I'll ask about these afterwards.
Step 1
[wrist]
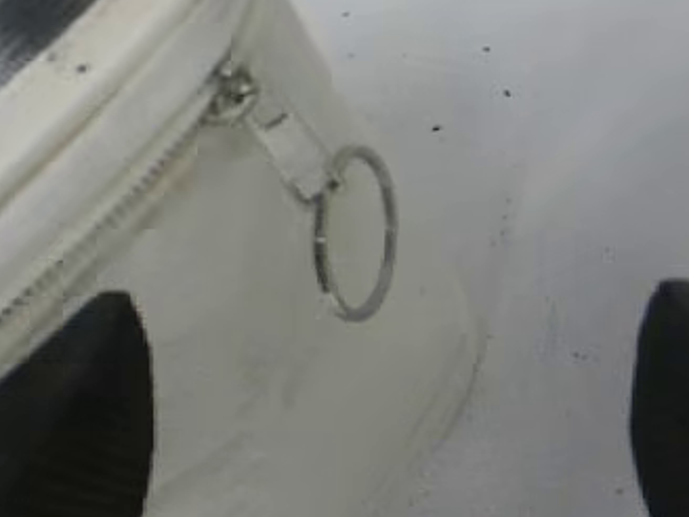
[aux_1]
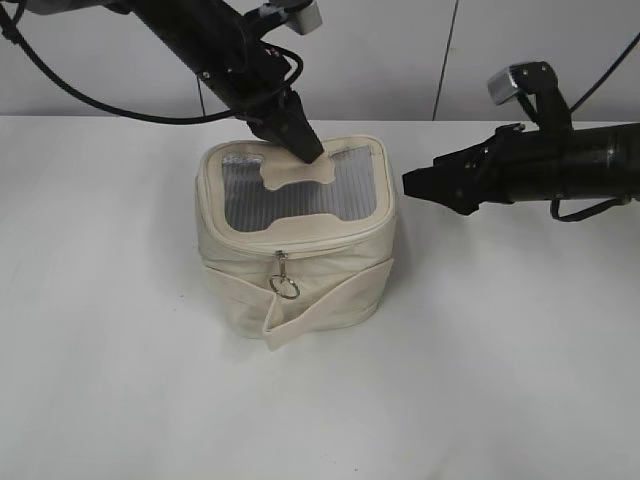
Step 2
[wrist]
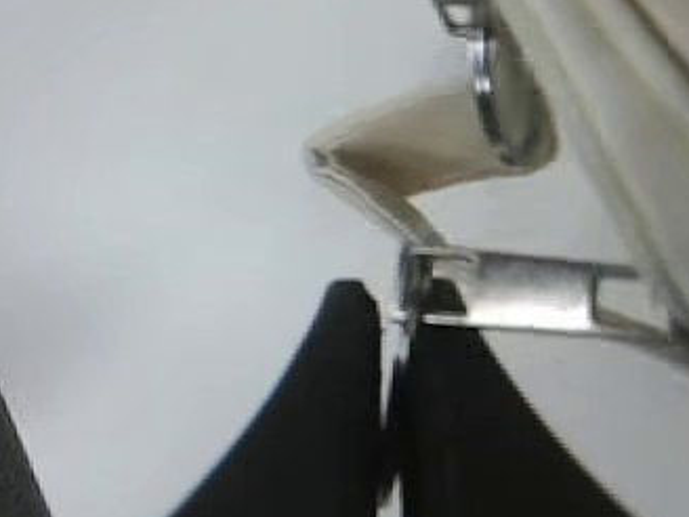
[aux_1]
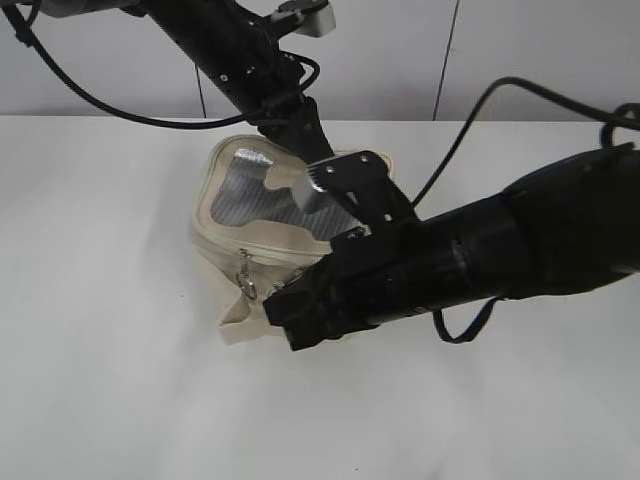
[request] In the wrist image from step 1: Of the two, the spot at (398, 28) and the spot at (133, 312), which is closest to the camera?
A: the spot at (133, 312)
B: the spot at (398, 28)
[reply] A
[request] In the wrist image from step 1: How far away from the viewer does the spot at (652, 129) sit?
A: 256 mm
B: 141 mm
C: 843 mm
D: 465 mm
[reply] A
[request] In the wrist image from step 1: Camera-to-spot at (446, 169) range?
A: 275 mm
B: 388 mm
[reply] A
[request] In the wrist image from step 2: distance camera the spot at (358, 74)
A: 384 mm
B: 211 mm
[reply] B
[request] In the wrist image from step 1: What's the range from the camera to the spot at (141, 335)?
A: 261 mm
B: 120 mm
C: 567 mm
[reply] B
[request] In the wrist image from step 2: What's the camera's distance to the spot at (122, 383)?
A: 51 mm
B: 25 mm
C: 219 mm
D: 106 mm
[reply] C
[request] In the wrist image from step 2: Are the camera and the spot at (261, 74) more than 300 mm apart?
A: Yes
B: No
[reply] B
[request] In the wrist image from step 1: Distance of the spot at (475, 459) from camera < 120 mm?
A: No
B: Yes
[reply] A
